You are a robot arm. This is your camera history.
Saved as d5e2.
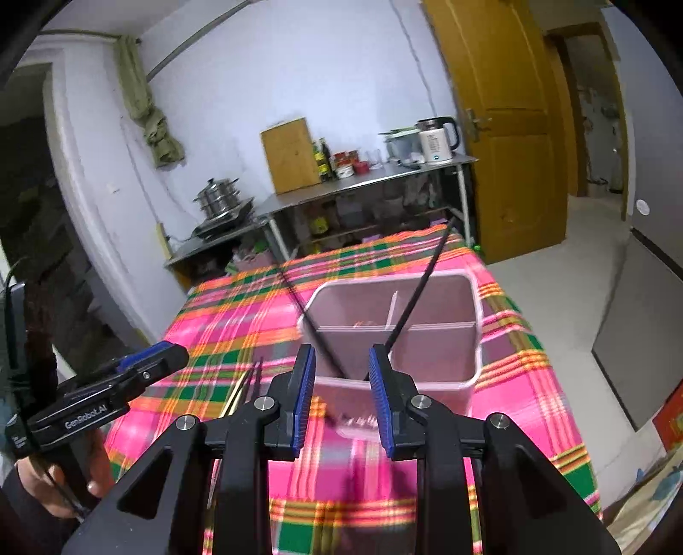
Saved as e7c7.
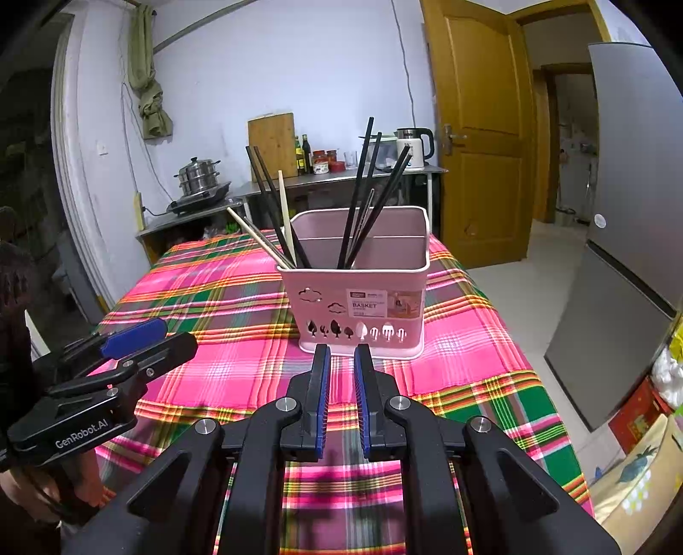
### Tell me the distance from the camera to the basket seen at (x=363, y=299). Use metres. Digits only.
0.25

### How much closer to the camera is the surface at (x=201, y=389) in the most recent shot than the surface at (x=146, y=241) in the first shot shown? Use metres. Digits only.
0.94

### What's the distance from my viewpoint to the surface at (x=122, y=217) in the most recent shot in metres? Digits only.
1.08

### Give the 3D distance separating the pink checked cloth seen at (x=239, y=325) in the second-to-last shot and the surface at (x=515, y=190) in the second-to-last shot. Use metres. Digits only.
1.59

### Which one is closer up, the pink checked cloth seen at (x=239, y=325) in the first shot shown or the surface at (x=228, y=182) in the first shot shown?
pink checked cloth seen at (x=239, y=325) in the first shot shown

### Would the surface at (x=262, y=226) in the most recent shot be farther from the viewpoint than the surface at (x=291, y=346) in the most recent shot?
Yep

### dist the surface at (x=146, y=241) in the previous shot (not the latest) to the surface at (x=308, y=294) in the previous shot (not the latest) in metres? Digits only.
1.27

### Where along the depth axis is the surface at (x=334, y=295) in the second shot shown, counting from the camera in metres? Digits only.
0.25

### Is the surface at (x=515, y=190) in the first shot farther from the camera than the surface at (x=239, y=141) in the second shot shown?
Nope

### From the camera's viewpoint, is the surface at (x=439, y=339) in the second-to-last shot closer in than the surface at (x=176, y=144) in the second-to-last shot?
Yep

